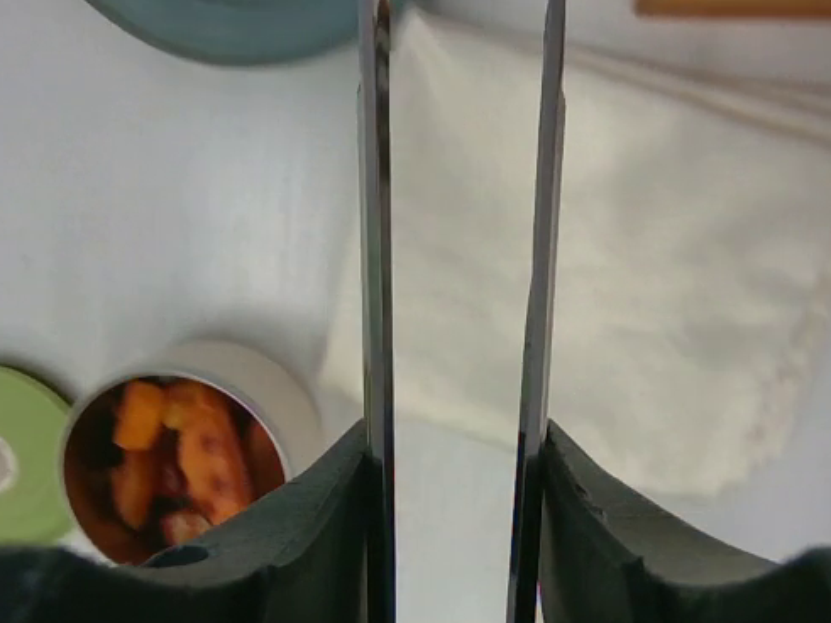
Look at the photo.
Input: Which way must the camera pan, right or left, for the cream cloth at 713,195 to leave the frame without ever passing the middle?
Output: Left
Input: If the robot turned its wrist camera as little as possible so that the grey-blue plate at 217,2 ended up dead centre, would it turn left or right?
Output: Left
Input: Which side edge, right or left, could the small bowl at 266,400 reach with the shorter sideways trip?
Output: Left
